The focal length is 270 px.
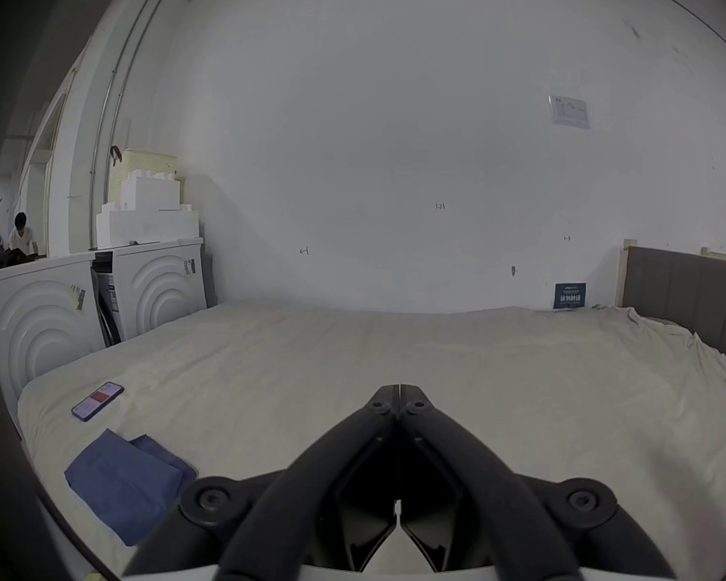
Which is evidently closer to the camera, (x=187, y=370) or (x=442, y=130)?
(x=187, y=370)

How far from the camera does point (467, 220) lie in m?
1.070

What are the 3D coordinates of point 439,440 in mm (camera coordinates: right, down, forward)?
(22, 46, 71)

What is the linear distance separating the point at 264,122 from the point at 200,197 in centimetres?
58.6

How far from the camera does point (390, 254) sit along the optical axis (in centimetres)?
118.2

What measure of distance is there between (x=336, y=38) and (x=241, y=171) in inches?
34.79

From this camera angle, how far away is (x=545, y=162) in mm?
920

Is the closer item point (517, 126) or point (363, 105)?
point (517, 126)

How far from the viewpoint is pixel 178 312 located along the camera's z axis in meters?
1.146

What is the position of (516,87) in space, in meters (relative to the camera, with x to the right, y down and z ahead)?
(0.684, -0.936, 0.862)

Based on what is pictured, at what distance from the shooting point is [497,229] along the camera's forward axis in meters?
1.045

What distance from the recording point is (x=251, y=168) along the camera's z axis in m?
1.264

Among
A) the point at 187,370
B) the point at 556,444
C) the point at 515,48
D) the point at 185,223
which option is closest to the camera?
the point at 556,444

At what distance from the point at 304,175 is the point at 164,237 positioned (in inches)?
29.90

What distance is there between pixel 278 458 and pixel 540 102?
1549 millimetres

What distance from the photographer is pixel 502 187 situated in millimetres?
1000

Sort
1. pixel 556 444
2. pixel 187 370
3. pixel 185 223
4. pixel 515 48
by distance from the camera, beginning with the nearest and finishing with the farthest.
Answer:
pixel 556 444 → pixel 187 370 → pixel 515 48 → pixel 185 223

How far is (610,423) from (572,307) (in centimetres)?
89.4

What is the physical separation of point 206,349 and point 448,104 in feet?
4.410

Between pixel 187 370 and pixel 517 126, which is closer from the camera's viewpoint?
pixel 187 370

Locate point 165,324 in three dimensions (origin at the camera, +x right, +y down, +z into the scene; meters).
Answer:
(-0.817, 0.152, 0.929)

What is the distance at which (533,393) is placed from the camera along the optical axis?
0.478 meters

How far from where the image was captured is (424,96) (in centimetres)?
98.6
